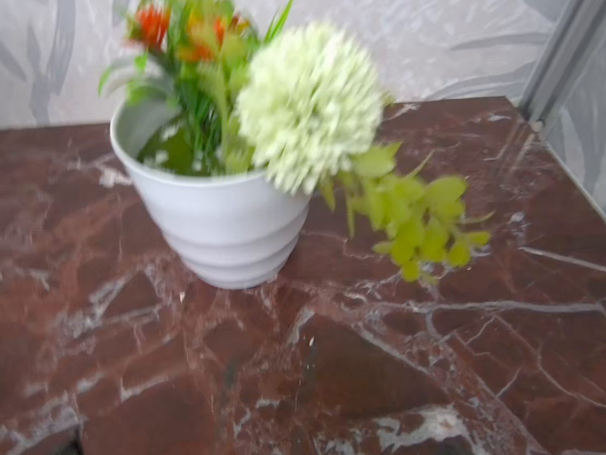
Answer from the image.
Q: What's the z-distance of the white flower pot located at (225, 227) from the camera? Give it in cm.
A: 19.9
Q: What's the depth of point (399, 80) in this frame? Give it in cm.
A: 44.4
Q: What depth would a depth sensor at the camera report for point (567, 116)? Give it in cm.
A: 44.9
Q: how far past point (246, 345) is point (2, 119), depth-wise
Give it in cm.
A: 18.4
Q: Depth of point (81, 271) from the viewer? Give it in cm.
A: 27.3
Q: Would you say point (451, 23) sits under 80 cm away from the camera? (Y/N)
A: Y.
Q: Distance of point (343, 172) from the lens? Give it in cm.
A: 16.6
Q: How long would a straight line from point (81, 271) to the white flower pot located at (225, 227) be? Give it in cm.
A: 16.1
